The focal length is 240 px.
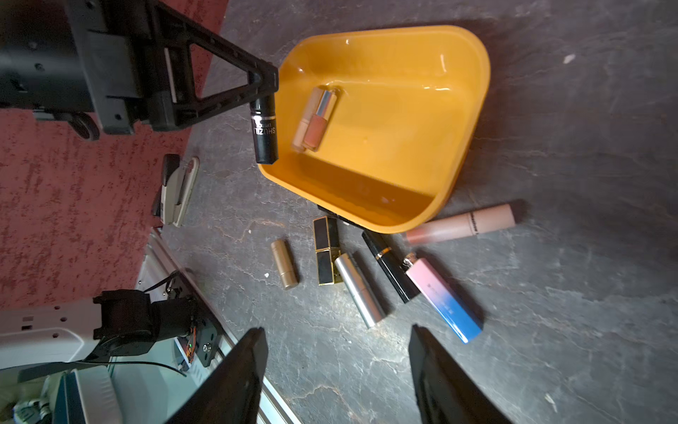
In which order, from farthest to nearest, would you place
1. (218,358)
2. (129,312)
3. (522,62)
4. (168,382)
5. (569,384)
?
(168,382)
(218,358)
(129,312)
(522,62)
(569,384)

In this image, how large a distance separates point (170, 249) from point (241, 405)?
60.5 centimetres

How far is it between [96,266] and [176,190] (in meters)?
0.29

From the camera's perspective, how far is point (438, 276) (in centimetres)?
21.8

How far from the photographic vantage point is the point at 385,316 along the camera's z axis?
0.789 feet

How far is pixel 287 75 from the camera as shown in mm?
311

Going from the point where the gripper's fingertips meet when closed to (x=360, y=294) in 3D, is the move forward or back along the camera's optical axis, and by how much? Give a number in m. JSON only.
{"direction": "forward", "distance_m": 0.155}

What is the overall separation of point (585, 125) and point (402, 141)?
145 millimetres

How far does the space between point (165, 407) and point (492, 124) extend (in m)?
0.71

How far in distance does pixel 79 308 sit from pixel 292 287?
29.3 cm

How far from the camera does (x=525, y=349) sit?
18.7cm

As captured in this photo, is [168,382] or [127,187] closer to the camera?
[168,382]

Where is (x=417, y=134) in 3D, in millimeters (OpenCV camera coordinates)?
(89, -73, 255)

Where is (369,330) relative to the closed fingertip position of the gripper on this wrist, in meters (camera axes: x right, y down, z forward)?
(0.038, 0.076, 0.166)

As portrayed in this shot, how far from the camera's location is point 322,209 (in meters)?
0.30

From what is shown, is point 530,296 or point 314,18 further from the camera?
point 314,18

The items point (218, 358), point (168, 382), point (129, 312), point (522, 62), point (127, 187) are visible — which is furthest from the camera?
point (127, 187)

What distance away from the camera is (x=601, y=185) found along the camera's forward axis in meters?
0.17

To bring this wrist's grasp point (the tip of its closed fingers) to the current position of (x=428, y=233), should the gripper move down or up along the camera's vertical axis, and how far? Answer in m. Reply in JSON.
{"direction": "up", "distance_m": 0.028}

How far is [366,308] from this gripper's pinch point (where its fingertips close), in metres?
0.16

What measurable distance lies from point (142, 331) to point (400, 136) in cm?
45.3

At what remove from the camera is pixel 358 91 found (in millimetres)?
305

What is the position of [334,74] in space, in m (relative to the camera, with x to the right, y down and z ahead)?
(0.000, -0.164, 0.315)

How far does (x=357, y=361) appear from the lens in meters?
0.27

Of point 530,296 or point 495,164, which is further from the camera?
point 495,164

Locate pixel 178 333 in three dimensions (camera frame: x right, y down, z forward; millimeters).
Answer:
(-275, 209, 420)

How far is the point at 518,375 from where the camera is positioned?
0.615ft
